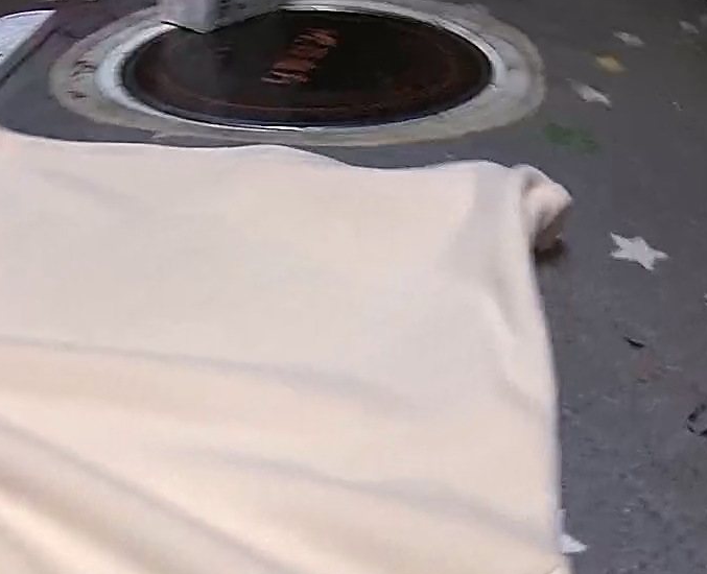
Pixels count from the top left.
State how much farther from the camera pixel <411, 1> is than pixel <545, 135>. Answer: Roughly 20.5 cm.
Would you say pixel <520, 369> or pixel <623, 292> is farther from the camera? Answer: Pixel <623, 292>.
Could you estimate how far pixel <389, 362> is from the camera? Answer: Roughly 23.3 cm.
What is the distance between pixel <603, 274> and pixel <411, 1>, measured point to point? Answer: Roughly 38.4 cm.
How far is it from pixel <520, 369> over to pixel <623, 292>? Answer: Roughly 8.6 cm.
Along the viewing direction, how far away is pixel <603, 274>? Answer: Roughly 29.6 cm.
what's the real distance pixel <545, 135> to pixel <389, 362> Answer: Roughly 21.7 cm.
